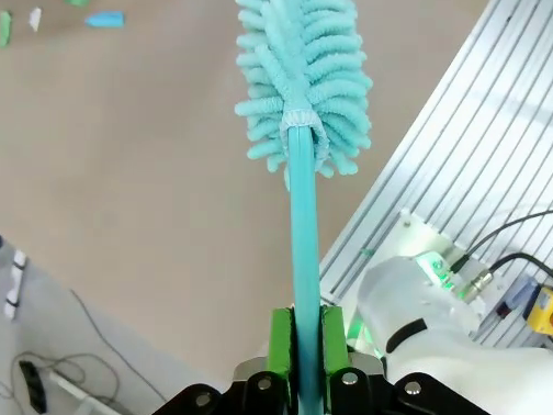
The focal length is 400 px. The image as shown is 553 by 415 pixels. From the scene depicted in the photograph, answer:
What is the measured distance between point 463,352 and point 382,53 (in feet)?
1.075

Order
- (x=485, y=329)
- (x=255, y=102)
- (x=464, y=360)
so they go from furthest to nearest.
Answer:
(x=485, y=329), (x=464, y=360), (x=255, y=102)

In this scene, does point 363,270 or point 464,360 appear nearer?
point 464,360

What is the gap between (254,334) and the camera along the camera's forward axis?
1.669 ft

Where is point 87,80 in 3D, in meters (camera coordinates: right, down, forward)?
(-0.234, -0.158, 0.439)

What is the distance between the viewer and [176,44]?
0.423m

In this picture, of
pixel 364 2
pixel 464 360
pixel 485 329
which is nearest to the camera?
pixel 464 360

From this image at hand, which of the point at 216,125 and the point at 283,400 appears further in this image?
the point at 216,125

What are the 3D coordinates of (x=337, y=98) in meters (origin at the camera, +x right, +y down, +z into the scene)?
(0.024, -0.044, 0.155)

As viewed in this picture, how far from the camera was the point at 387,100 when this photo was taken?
0.421m

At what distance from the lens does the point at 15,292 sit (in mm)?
1545

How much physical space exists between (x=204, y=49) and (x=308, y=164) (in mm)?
331

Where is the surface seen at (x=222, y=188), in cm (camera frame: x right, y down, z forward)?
(-6.3, -2.2, 46.2)

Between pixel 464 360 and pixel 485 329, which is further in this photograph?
pixel 485 329

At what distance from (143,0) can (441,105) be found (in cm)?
43.8

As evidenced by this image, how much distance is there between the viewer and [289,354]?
0.391 ft

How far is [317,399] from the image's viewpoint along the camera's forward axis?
0.128 meters

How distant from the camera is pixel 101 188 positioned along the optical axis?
0.473 metres

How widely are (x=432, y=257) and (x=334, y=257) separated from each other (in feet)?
0.511

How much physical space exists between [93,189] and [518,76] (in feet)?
2.114

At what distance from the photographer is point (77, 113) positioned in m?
0.450

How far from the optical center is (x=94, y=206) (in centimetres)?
47.9

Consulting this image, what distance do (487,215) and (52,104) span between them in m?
0.661
